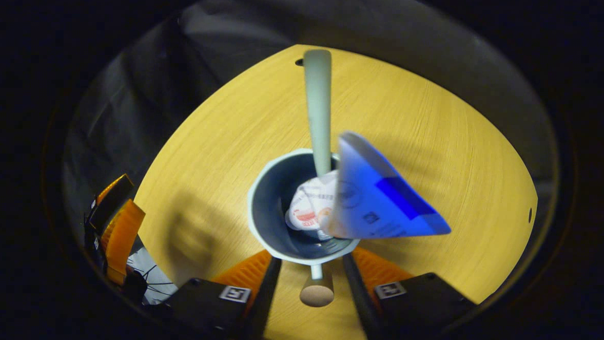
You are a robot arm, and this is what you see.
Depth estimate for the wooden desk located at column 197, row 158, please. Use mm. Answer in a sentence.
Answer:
The wooden desk located at column 197, row 158 lies at roughly 324 mm from the camera.
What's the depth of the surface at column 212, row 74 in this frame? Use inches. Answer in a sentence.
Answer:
From where the picture was taken, the surface at column 212, row 74 is about 17 in away.
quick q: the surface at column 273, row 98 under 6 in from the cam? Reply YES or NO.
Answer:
NO
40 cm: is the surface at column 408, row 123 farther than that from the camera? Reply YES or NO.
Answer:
NO
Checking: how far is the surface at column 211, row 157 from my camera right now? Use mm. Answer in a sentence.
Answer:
In this image, the depth of the surface at column 211, row 157 is roughly 315 mm.
